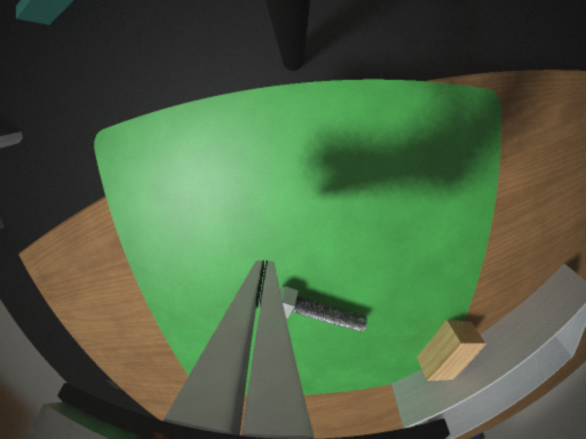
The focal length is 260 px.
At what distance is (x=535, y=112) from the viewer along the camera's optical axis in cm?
14.9

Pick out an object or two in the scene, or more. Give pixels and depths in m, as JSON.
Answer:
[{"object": "bolt", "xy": [321, 310], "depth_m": 0.207}, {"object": "block", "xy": [450, 350], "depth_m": 0.212}, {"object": "bin", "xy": [503, 358], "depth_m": 0.202}]

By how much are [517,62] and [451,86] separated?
1531 mm

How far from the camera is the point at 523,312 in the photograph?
22.2 centimetres

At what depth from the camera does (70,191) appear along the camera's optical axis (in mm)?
1170

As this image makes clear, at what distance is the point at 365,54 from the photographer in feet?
3.01

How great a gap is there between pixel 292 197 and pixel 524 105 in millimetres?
233

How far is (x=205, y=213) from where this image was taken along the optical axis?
19.4 cm

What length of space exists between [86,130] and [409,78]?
167.6 centimetres

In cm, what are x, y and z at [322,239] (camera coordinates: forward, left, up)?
(20.1, -2.3, -1.6)

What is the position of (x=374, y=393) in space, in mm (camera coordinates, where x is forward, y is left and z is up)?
(294, -117, -249)

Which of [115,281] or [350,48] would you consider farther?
[350,48]

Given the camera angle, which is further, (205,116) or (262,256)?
(262,256)

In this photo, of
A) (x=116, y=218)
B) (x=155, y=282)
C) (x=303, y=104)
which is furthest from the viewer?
(x=155, y=282)

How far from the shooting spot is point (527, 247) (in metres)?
0.20

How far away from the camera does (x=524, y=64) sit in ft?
2.72

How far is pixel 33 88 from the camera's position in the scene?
89.6 cm

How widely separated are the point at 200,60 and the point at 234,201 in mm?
1081
